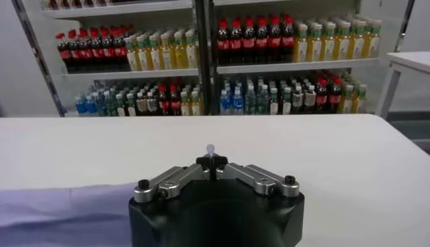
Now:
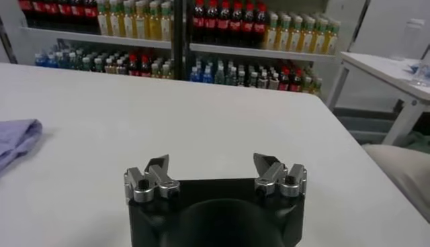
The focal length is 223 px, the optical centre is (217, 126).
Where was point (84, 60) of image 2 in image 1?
[117, 96]
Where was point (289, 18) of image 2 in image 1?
[320, 26]
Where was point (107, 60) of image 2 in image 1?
[138, 94]
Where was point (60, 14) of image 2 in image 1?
[94, 57]
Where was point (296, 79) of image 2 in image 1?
[335, 89]
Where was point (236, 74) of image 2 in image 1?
[268, 91]
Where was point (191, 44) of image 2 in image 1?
[218, 68]
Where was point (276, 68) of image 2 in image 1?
[311, 80]
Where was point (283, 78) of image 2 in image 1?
[321, 90]
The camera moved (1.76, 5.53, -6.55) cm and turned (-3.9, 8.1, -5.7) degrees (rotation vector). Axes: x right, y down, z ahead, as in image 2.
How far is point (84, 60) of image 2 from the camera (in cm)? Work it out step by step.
Match in image 1: (117, 96)
Lens distortion: small
With the camera's turn undone = (117, 96) rotated by (3.9, -8.1, 5.7) degrees = (79, 65)
Disparity in x = 79 - 84 = -5 px, too small to triangulate
Estimated depth ≈ 137.2 cm
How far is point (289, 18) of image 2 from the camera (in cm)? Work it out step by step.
Match in image 1: (320, 26)
Lens distortion: small
With the camera's turn undone = (320, 26) rotated by (3.9, -8.1, 5.7) degrees = (296, 23)
Disparity in x = 296 - 289 = 7 px, too small to triangulate
Estimated depth ≈ 125.6 cm
